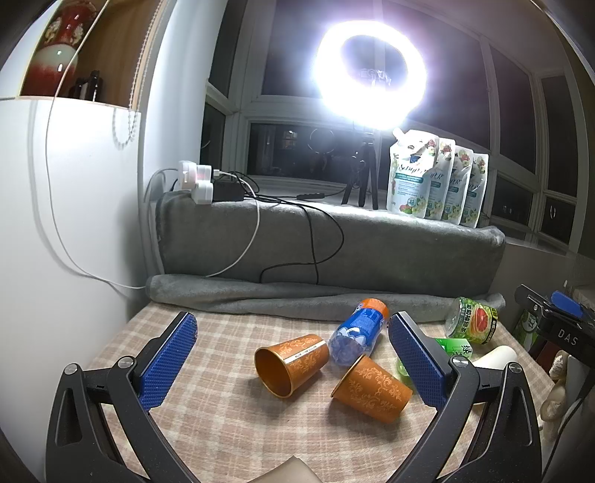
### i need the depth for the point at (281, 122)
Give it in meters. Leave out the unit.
1.041

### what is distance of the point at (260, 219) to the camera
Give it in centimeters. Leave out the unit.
40.9

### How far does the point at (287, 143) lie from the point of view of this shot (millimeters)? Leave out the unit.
1106

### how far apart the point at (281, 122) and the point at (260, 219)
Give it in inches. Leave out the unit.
33.8

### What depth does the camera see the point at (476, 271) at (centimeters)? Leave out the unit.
42.6

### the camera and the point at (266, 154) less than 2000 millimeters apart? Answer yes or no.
Yes

